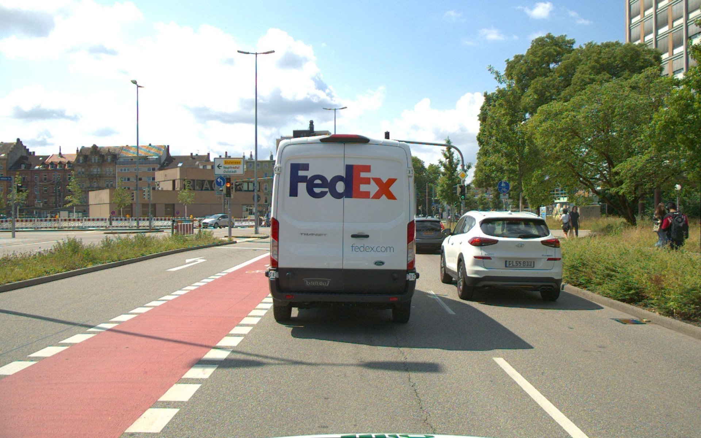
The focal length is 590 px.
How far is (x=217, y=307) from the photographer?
970 centimetres

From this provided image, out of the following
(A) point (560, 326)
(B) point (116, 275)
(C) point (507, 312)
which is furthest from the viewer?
(B) point (116, 275)

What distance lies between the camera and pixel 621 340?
751 cm

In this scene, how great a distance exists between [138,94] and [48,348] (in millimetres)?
49859

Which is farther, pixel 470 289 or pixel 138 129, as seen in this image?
pixel 138 129

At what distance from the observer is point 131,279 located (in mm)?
13454

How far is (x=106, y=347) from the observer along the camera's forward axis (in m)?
6.64

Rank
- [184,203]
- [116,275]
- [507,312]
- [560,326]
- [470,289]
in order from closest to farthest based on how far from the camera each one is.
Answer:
1. [560,326]
2. [507,312]
3. [470,289]
4. [116,275]
5. [184,203]

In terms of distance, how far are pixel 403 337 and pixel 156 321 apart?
3.64 metres

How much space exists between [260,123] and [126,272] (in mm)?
19825

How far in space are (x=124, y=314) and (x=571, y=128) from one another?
92.9ft

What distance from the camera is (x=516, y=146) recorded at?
65.1 feet

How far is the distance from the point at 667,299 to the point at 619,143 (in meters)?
24.4

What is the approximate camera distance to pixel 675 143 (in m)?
17.5

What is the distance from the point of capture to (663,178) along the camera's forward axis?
3260cm

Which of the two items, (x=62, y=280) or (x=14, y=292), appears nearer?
(x=14, y=292)

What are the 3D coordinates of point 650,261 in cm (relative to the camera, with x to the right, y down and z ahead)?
(512, 76, 1026)

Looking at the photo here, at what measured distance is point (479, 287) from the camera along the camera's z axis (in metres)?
11.2

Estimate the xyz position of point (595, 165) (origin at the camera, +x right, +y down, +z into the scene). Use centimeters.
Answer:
(1348, -268, 3316)

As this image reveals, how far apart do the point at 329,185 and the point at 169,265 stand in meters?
11.0

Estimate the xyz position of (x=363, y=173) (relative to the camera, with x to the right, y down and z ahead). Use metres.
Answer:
(0.09, -0.52, 7.63)

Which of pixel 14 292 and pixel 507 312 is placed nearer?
pixel 507 312

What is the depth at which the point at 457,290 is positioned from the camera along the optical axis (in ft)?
40.8
